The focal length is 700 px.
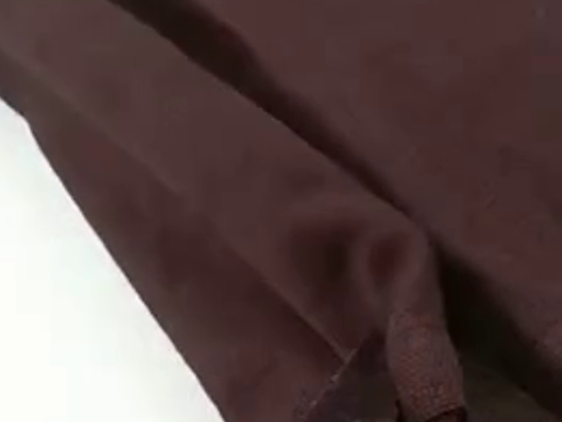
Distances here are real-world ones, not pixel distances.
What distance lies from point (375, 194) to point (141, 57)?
68 millimetres

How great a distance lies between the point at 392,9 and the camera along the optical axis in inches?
6.29

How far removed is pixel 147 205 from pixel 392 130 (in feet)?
0.191

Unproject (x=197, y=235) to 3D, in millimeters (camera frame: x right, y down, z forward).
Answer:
(-18, 6, 156)

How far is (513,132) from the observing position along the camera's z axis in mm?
140

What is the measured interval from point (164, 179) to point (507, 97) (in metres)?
0.076

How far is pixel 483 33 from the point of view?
0.150 m

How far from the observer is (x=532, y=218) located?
13.2cm

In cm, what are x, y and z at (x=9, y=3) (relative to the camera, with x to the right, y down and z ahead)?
(-6.9, -5.3, 18.9)

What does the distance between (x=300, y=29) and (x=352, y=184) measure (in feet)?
0.141

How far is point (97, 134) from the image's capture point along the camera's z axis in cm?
17.1

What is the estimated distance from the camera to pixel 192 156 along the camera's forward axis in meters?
0.159

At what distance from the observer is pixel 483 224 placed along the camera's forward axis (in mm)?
134

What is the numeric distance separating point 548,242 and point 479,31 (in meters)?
0.050

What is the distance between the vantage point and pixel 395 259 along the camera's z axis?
133 millimetres

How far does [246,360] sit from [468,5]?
9.0 centimetres

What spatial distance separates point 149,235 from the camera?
0.535ft

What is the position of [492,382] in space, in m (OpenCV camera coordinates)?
(0.027, 0.022, 0.088)
